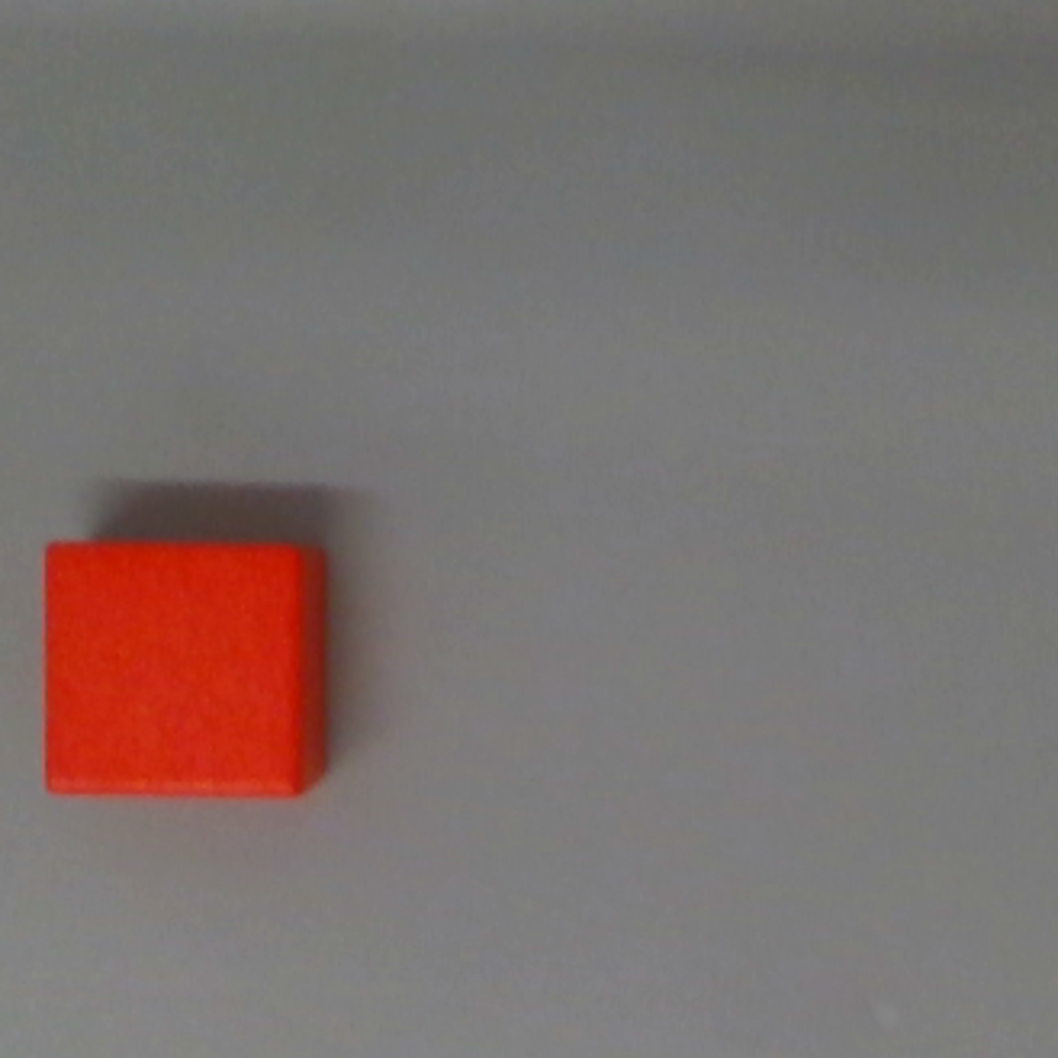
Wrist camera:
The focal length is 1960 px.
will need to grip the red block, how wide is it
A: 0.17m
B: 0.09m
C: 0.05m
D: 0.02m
C
